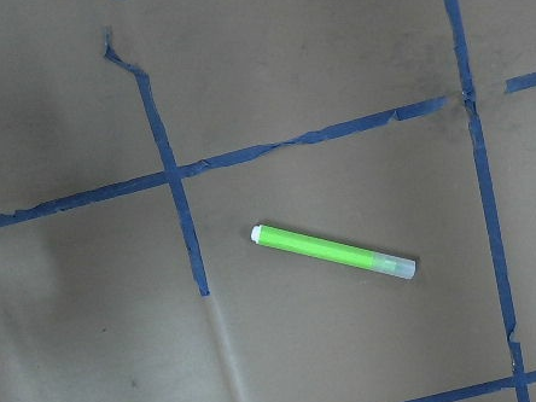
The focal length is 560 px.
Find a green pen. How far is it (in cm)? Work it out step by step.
Position in the image: (268, 236)
Endpoints: (251, 232), (415, 270)
Apparent size = √((415 - 251)² + (270 - 232)²) = 168 px
Physical size ≈ 13.4 cm
Distance = focal length × physical size / apparent size = 560 × 13.4 / 168 = 44.7 cm
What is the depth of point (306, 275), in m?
0.459
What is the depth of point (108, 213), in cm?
45.0
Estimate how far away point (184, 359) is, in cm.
47.4
